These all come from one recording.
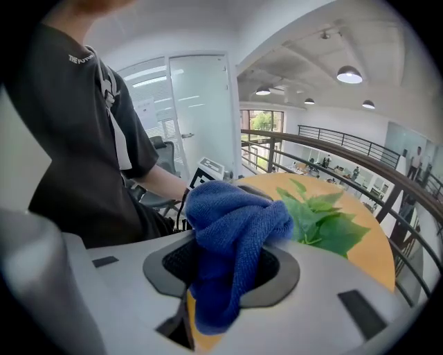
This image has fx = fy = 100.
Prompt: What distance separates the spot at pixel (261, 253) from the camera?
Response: ~0.07 metres

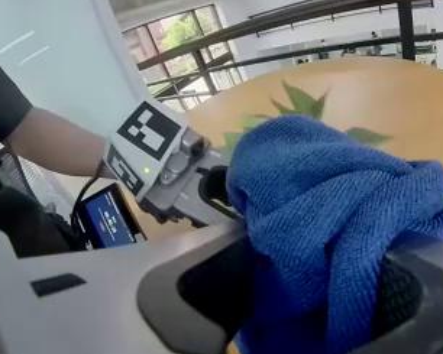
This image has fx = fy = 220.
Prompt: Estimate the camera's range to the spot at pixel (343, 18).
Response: ~4.51 metres

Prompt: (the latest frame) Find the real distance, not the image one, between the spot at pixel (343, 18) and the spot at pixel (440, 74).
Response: ~6.62 metres

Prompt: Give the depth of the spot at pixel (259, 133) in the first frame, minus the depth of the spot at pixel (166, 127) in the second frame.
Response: 1.24 metres

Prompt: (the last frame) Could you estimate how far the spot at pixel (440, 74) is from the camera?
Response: ~0.34 metres

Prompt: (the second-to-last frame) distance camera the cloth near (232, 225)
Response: ~0.07 metres

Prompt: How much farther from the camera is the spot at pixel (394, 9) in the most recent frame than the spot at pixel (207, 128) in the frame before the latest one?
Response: 1.71 metres

